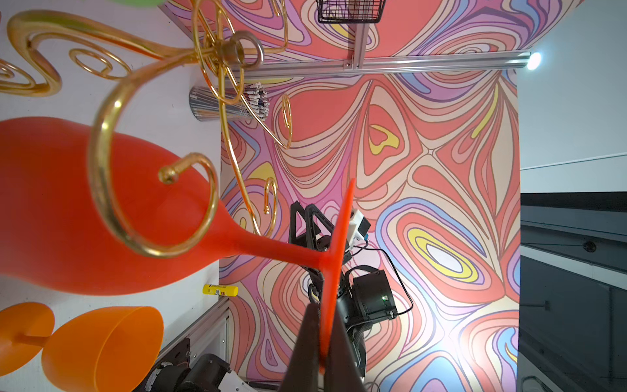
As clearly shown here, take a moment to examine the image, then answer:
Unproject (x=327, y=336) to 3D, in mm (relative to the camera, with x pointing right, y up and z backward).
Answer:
(4, -44, -72)

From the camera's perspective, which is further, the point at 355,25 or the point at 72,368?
the point at 355,25

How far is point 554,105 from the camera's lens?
166.3 centimetres

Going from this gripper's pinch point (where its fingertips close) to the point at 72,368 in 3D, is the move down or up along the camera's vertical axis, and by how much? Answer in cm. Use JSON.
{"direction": "down", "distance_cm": 11.0}

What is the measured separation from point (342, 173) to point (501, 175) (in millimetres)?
479

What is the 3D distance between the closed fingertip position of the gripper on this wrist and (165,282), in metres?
0.070

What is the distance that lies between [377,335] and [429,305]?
0.617 feet

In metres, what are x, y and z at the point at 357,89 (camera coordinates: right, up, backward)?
(0.138, 0.322, -0.727)

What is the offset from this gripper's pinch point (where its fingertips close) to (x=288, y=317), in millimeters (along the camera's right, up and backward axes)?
(-90, -342, -646)

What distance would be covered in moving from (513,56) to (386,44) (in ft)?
1.262

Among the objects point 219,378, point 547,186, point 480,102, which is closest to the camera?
point 219,378

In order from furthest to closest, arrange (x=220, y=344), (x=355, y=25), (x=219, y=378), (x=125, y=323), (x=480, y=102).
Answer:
1. (x=220, y=344)
2. (x=480, y=102)
3. (x=355, y=25)
4. (x=219, y=378)
5. (x=125, y=323)

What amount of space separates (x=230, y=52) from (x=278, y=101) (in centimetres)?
66.5

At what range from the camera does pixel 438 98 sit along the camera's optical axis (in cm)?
69.5

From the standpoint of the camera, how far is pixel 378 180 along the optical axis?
0.708m

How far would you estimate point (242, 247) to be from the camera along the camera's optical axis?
3.90 inches

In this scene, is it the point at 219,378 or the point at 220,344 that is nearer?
the point at 219,378

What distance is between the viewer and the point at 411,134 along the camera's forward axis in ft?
2.297

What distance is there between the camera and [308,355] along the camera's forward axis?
2.59 inches

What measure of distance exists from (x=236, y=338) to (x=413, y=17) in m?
1.054

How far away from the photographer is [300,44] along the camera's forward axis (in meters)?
0.649

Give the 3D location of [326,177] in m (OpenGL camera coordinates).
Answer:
(0.035, 0.047, -0.731)

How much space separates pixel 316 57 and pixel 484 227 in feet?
2.353

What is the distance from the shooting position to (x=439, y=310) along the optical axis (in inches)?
26.79

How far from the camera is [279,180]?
0.753 meters

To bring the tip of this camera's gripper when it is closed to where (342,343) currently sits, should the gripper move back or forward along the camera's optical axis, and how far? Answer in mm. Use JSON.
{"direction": "back", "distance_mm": 24}

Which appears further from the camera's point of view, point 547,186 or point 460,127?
point 547,186
